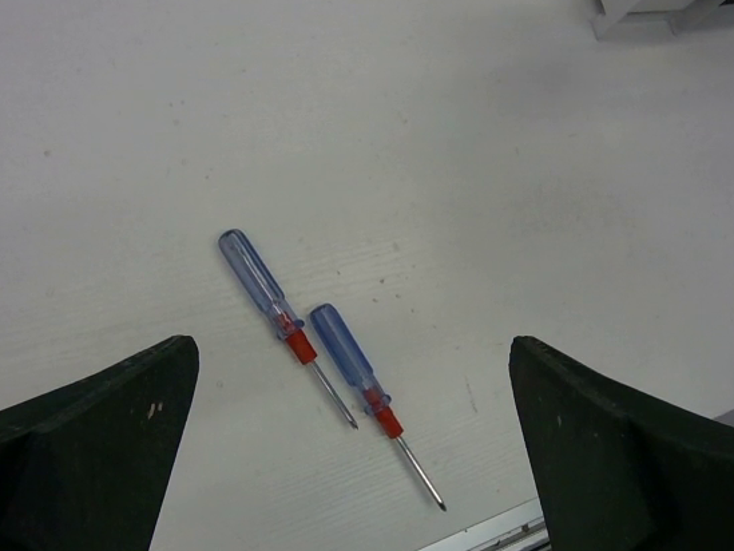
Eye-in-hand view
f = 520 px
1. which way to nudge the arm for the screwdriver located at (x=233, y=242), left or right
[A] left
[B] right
[A]
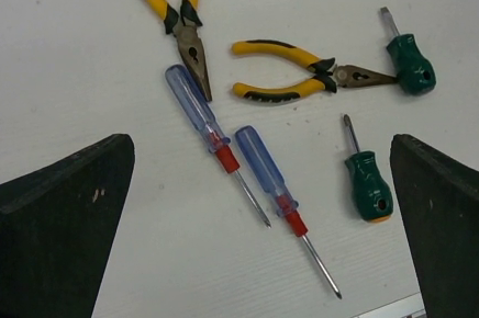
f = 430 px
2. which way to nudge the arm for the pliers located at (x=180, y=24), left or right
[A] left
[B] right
[A]
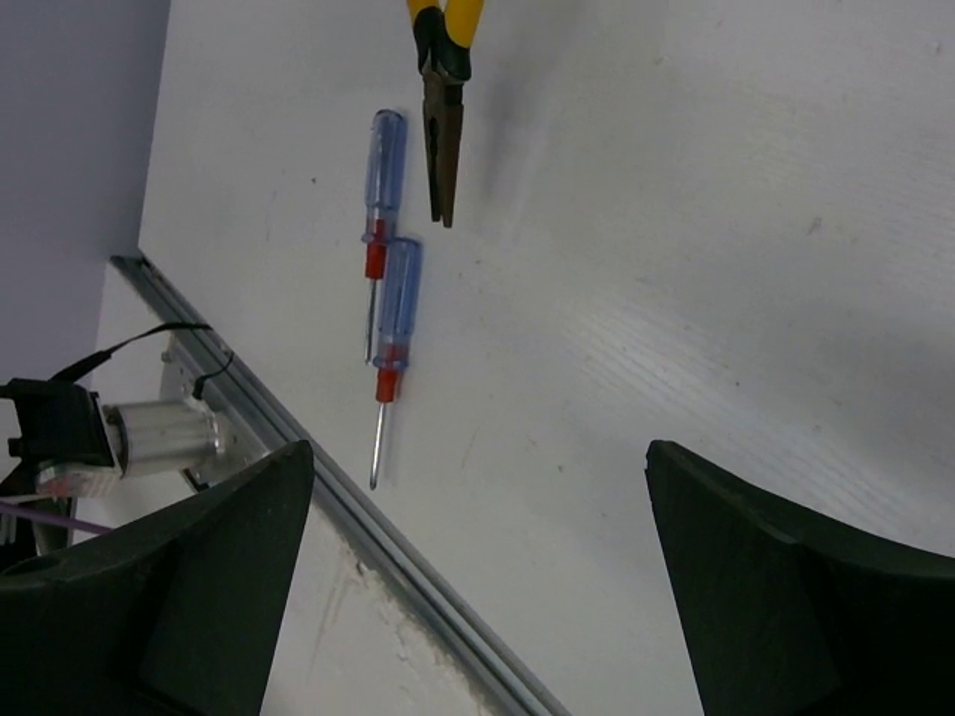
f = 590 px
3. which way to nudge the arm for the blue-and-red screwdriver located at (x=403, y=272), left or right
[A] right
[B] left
[B]
